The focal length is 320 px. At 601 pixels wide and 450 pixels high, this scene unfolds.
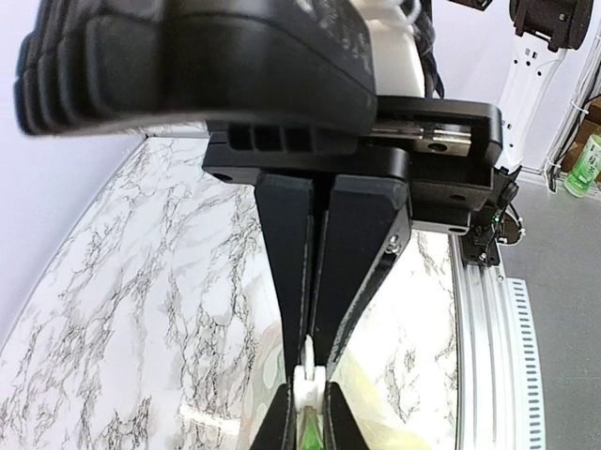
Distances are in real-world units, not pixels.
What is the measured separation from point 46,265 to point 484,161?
2.271 feet

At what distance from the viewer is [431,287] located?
1.433 ft

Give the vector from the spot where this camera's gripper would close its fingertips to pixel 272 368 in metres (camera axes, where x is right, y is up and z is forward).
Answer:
(-0.041, -0.111, 0.260)

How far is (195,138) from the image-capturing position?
713 mm

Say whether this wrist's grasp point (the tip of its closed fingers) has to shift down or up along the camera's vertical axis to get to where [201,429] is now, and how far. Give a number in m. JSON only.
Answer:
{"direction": "down", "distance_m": 0.183}

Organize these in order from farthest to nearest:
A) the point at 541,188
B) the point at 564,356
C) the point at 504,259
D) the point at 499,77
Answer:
the point at 541,188 > the point at 499,77 > the point at 504,259 > the point at 564,356

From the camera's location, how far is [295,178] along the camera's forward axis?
0.090 metres

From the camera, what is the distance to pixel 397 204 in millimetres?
78

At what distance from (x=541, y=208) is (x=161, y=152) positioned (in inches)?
33.80

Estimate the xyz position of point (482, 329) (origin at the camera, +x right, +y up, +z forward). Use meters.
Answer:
(0.248, -0.139, 0.386)

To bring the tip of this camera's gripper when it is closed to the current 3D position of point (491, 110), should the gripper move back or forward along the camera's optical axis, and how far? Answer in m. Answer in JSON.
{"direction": "back", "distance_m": 0.020}

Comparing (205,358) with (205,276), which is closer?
(205,358)

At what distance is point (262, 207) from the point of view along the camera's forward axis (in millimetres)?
95

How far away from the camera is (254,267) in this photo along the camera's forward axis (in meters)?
0.467

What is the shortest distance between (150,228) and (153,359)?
9.71 inches

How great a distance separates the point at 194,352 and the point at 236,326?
66 mm

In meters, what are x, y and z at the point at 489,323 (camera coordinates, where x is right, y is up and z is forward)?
(0.263, -0.133, 0.390)

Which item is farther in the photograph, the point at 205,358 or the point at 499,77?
the point at 499,77

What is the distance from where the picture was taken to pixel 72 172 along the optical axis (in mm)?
529

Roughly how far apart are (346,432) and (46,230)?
66.3cm

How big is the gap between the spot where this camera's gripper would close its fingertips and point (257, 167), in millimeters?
75

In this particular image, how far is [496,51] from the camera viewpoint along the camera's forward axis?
18.42 inches

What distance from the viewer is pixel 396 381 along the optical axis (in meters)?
0.350

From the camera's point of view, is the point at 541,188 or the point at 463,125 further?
the point at 541,188

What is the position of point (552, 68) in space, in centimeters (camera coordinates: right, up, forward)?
(28.5, 18.8, 25.6)

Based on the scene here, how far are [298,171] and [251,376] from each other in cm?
33.9

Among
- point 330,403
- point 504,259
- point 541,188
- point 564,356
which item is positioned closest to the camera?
point 330,403
